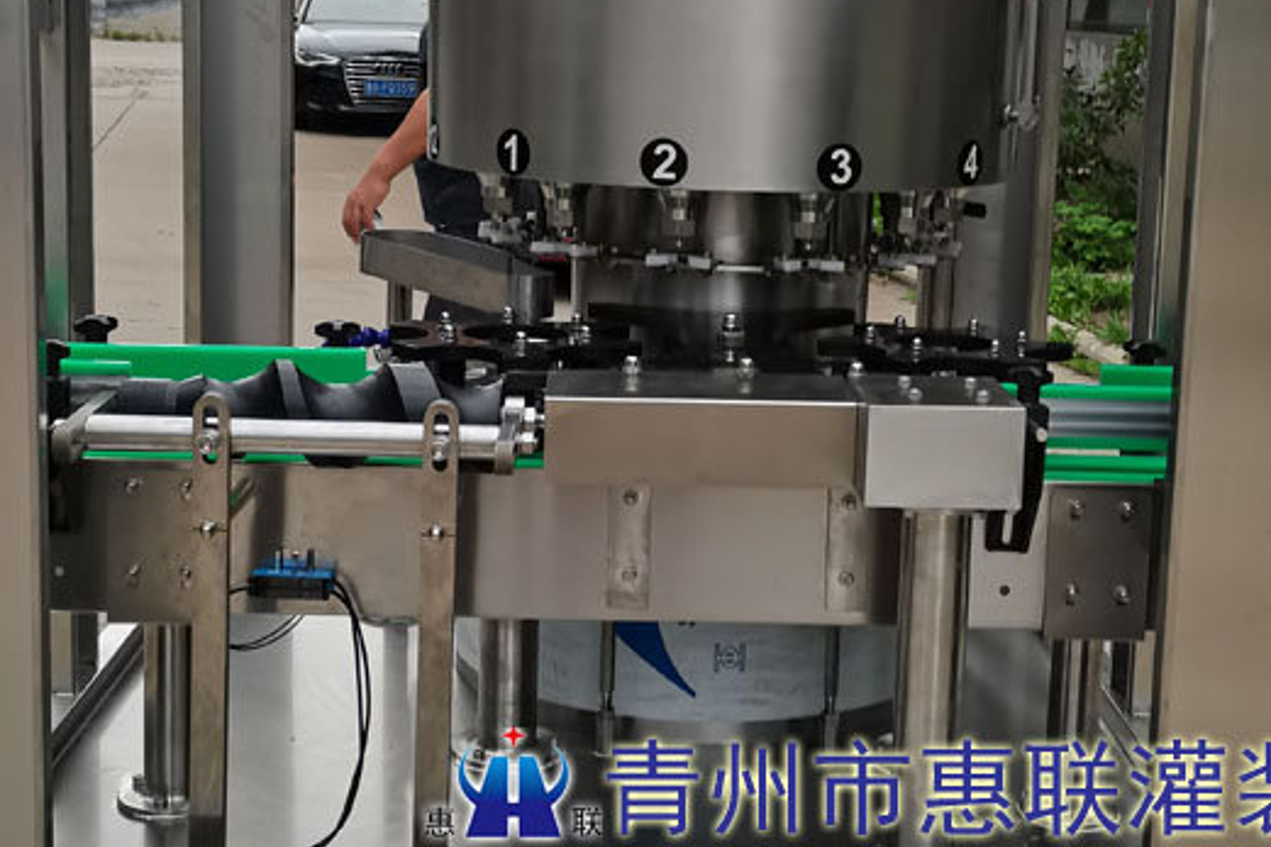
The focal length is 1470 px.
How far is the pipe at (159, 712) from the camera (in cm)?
131.6
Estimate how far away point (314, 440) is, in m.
1.160
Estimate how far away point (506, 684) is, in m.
1.393
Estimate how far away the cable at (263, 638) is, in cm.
130.0
